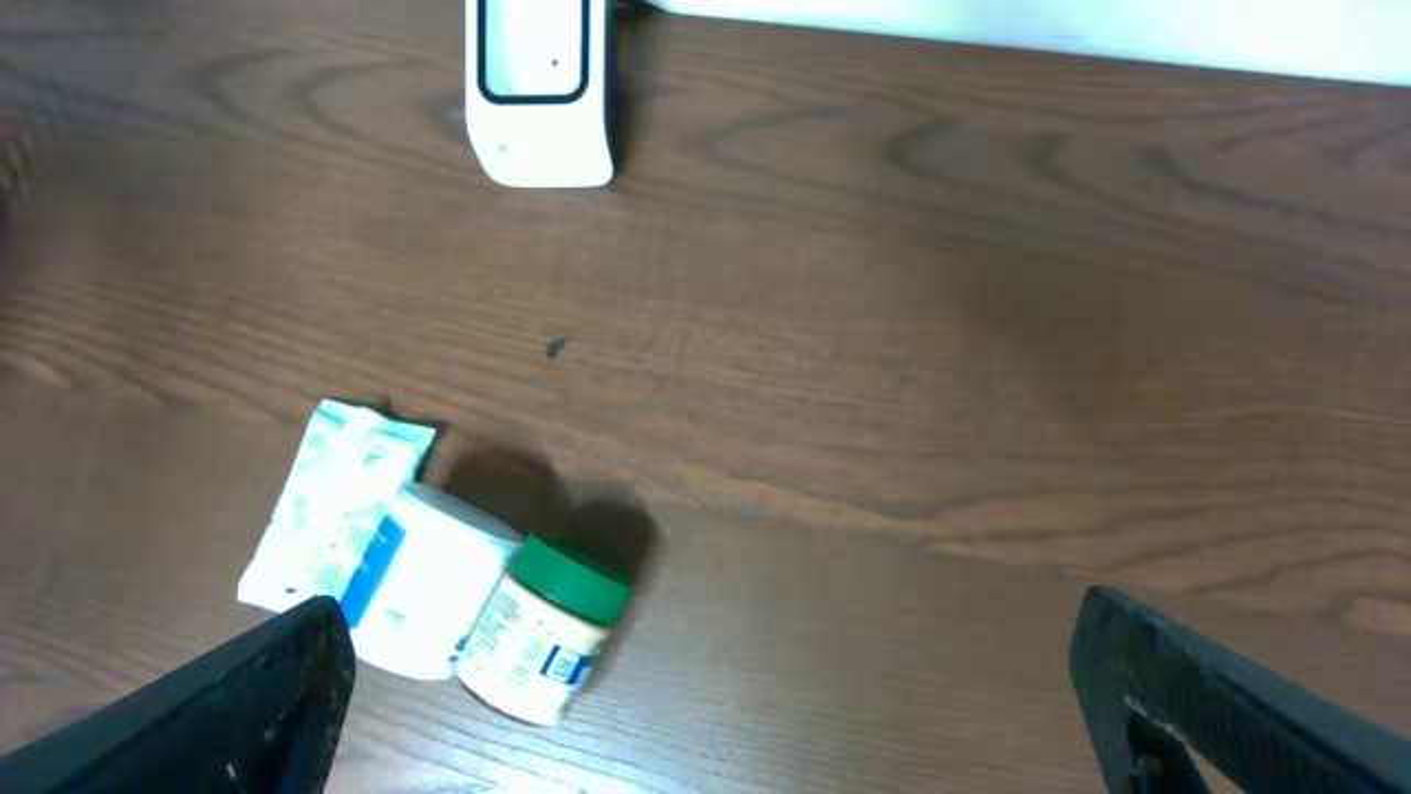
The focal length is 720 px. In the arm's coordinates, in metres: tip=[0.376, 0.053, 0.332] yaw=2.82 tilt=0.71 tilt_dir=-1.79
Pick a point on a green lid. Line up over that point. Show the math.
Green lid: at (565, 576)
Going straight down, the gripper lands at: (751, 614)
Error right in the picture ≈ -0.096 m
Error up in the picture ≈ 0.019 m
Picture right, in the arm's axes = (cos(yaw), sin(yaw)) = (cos(2.82), sin(2.82)) = (-0.949, 0.316)
Picture up, in the arm's axes = (-sin(yaw), cos(yaw)) = (-0.316, -0.949)
Move = error right · picture right + error up · picture up = -0.096 · (-0.949, 0.316) + 0.019 · (-0.316, -0.949) = (0.085, -0.048) m
Target = tip + move = (0.376, 0.053) + (0.085, -0.048) = (0.461, 0.005) m
Length of the move = √(0.085² + (-0.048)²) = 0.098 m
Lined up before moving (within 0.02 m)? 0.098 ≥ 0.02, so no
